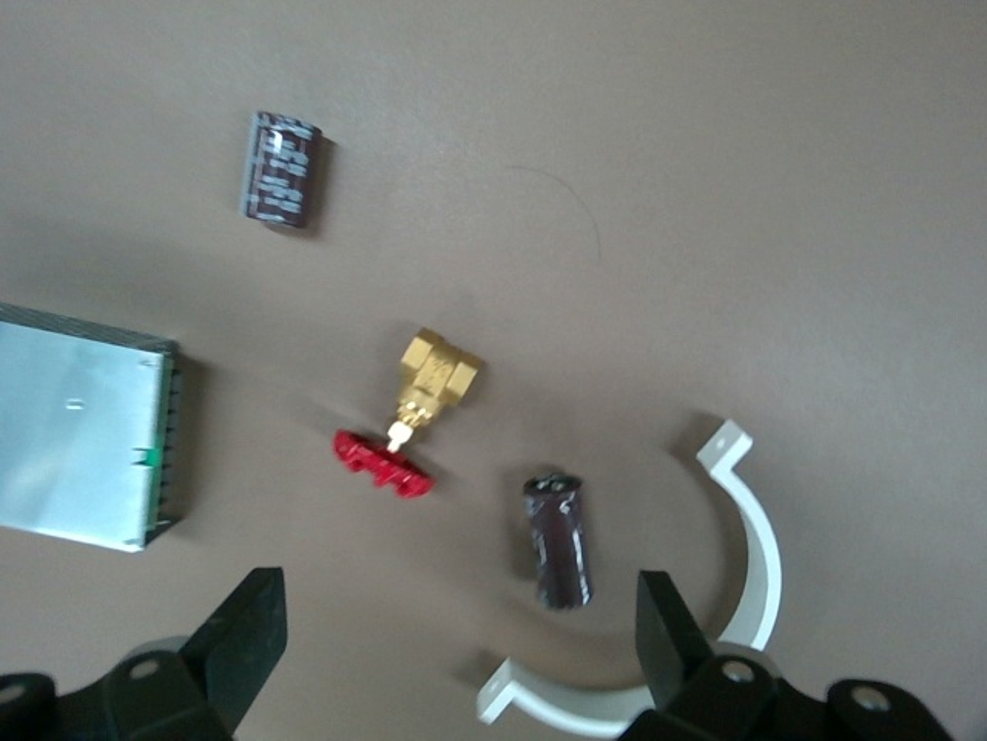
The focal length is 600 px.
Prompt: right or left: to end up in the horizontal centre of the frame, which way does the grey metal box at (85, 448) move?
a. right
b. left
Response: a

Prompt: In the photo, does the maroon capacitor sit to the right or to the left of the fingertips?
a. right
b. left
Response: a

